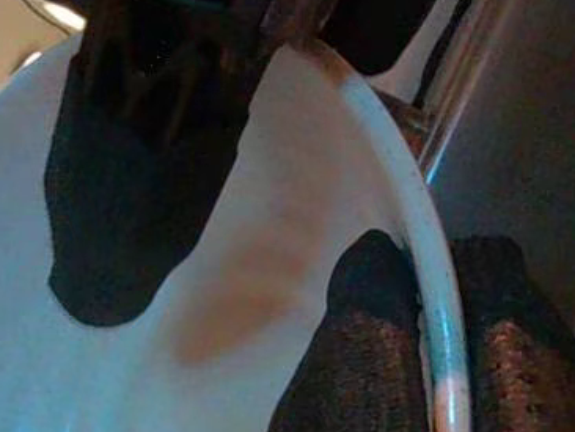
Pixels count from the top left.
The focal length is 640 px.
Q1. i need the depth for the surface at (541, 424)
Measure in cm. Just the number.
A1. 5.7

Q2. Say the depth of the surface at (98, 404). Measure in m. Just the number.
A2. 0.168

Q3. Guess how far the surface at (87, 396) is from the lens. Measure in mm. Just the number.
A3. 169

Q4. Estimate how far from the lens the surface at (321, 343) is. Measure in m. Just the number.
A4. 0.072

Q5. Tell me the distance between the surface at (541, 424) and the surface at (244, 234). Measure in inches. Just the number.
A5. 3.9

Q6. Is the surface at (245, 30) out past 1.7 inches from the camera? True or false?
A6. True.

